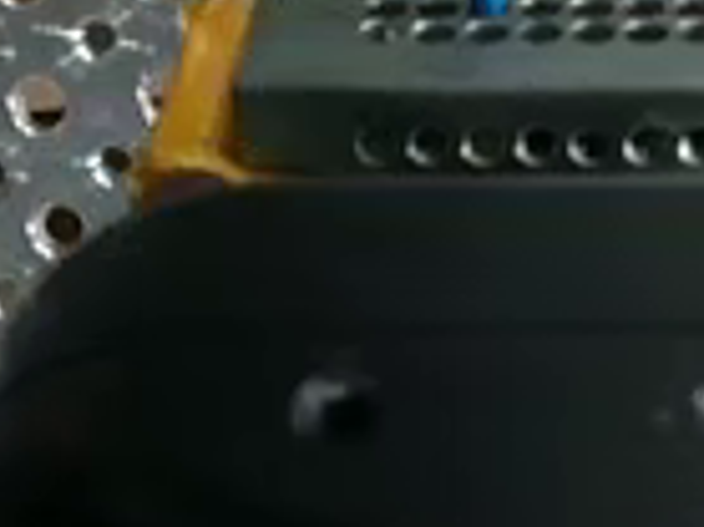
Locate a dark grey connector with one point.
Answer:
[544, 114]

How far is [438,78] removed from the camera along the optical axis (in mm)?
119

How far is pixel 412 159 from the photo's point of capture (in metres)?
0.122

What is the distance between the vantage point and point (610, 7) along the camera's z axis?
0.128 m

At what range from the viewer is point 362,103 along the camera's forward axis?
0.119m

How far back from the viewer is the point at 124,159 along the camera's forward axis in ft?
0.832
